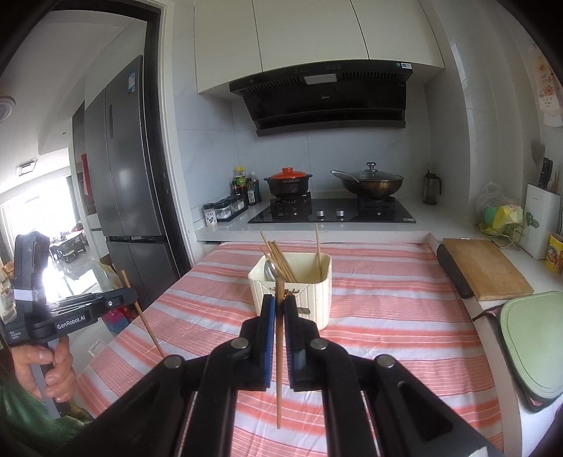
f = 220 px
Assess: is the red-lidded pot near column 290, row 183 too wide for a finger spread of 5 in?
yes

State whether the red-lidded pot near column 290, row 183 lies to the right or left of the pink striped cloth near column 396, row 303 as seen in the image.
left

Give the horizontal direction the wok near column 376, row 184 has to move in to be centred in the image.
left

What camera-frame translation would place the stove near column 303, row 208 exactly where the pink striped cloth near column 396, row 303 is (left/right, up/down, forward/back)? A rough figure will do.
6 in right, then 12 in down, then 24 in back

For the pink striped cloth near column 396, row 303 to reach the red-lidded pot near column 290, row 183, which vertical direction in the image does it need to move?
up

